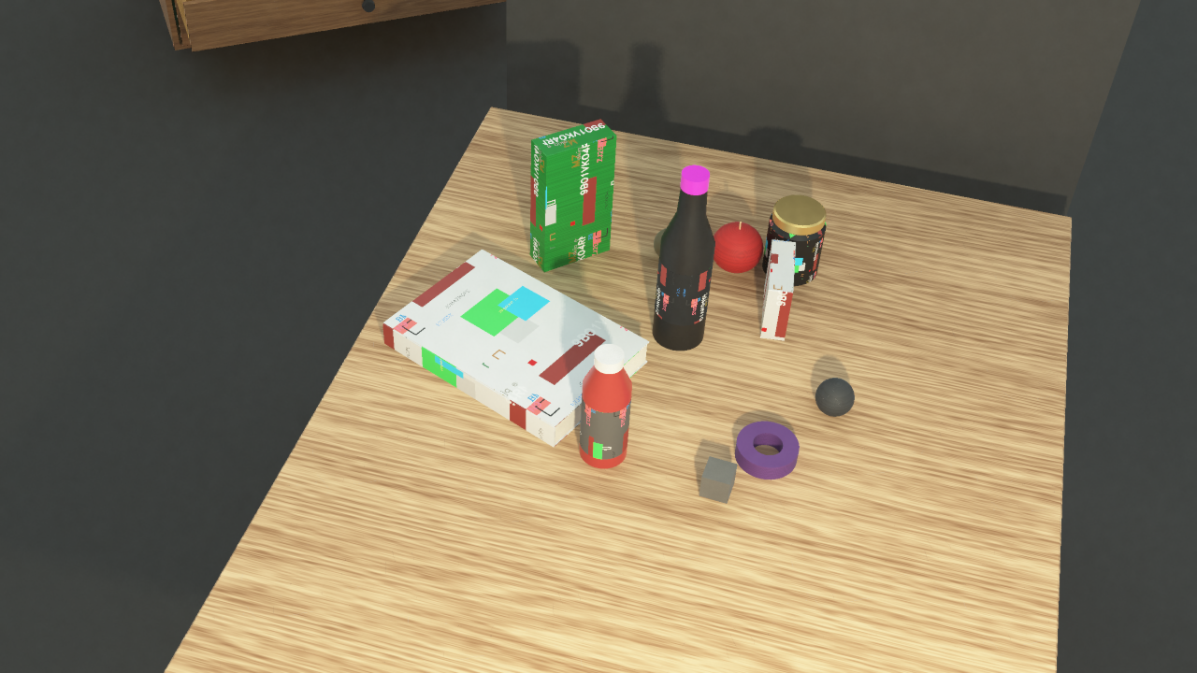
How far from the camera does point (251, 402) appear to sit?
7.848ft

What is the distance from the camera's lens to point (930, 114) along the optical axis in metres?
1.902

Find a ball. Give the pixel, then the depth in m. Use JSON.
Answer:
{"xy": [834, 396], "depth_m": 1.520}

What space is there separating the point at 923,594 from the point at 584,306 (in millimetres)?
502

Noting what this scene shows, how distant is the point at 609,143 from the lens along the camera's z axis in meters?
1.622

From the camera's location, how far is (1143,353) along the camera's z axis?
257.4 centimetres

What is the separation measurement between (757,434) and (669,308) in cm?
18.0

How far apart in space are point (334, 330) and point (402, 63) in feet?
2.897

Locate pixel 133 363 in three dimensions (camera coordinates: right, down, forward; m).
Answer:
(-0.811, 0.046, 2.448)

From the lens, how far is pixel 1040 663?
1327 millimetres

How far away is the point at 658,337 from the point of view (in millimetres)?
1616

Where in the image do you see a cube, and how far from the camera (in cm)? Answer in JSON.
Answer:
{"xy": [717, 479], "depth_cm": 143.5}

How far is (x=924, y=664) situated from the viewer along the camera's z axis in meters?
1.320

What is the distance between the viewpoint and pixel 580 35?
1963 millimetres

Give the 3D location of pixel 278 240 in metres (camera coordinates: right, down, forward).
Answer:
(-0.616, -0.184, 2.703)

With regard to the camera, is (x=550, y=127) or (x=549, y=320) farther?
(x=550, y=127)

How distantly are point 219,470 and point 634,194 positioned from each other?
899 mm

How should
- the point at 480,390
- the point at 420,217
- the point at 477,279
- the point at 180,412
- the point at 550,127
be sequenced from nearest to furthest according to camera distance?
the point at 480,390 → the point at 477,279 → the point at 550,127 → the point at 180,412 → the point at 420,217

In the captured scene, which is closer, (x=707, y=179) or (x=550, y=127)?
(x=707, y=179)
